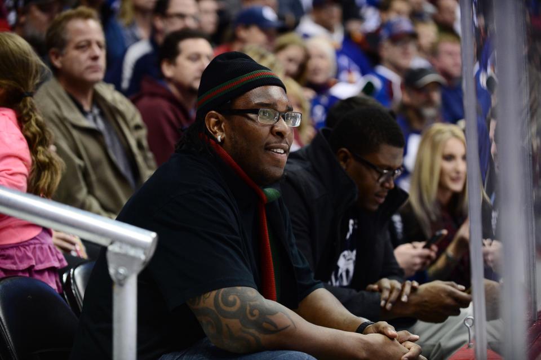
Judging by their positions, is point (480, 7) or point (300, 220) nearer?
point (480, 7)

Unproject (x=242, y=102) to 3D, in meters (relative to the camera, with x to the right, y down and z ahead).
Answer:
(-0.10, -0.28, 5.47)

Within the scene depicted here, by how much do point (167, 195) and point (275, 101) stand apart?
0.77 meters

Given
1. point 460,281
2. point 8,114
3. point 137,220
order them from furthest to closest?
point 460,281
point 8,114
point 137,220

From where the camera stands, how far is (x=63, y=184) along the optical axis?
8.61m

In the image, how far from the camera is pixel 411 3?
20109mm

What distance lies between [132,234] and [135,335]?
33cm

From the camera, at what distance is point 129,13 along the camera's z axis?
42.9 feet

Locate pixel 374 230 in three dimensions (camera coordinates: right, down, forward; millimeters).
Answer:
(547, 267, 7910)

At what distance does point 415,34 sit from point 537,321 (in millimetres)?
12366

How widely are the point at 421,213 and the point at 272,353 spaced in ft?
18.4

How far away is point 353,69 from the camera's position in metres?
17.3

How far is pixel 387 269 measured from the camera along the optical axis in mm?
8031

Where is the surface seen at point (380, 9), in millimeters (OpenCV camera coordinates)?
(1464, -2281, 20078)

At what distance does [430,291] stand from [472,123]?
2.95m

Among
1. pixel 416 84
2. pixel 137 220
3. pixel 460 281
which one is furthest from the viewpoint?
pixel 416 84

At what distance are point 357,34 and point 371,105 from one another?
10.3 metres

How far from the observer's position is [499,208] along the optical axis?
3914 mm

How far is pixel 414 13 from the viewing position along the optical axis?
20109mm

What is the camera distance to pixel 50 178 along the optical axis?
252 inches

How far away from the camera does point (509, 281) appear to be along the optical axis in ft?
12.3

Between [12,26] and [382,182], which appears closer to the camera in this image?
[382,182]

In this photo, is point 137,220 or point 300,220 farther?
point 300,220
